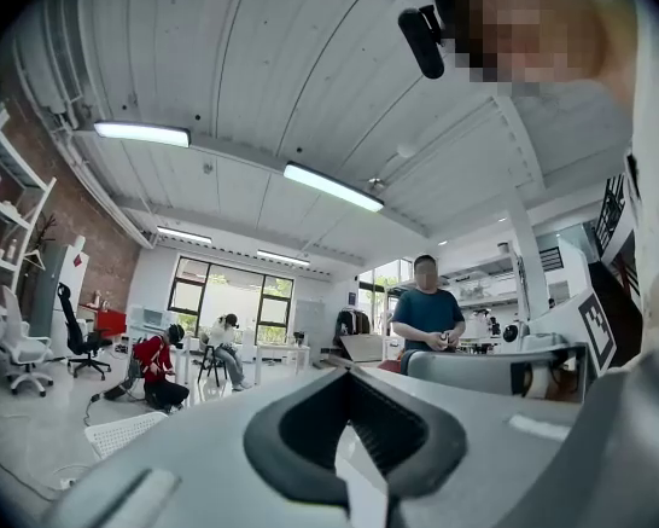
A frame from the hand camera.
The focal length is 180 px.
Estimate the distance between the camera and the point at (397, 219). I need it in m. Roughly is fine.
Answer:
2.6 meters.
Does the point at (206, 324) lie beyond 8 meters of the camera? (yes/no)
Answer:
No.
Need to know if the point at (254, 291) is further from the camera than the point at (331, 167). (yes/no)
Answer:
Yes.
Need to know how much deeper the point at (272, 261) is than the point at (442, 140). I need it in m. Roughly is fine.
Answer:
4.0 meters.
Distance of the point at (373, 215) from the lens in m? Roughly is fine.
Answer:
2.8 meters.
